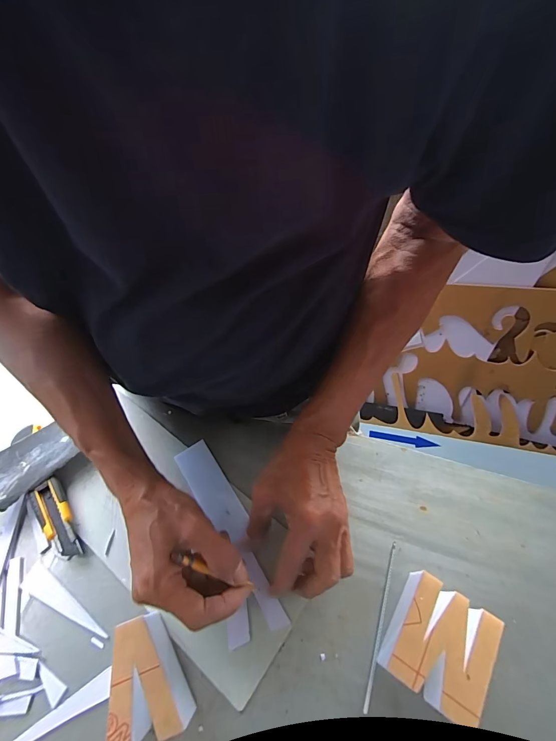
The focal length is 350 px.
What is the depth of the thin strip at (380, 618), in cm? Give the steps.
Edge pixels: (394, 542), (364, 715)
Real size ≈ 16.5 cm
Size in pixels = sqrt((394 - 364)^2 + (715 - 542)^2) = 176 px
Distance = focal length * real size / size in pixels = 350 * 16.5 / 176 = 32.8 cm
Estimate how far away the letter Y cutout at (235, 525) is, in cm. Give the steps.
Edge pixels: (199, 441), (273, 631)
Real size ≈ 21.4 cm
Size in pixels = sqrt((273 - 199)^2 + (631 - 441)^2) = 204 px
Distance = focal length * real size / size in pixels = 350 * 21.4 / 204 = 36.7 cm
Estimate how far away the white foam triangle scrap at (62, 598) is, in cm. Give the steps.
Edge pixels: (34, 564), (103, 639)
Real size ≈ 9.9 cm
Size in pixels = sqrt((103 - 34)^2 + (639 - 564)^2) = 102 px
Distance = focal length * real size / size in pixels = 350 * 9.9 / 102 = 34.0 cm
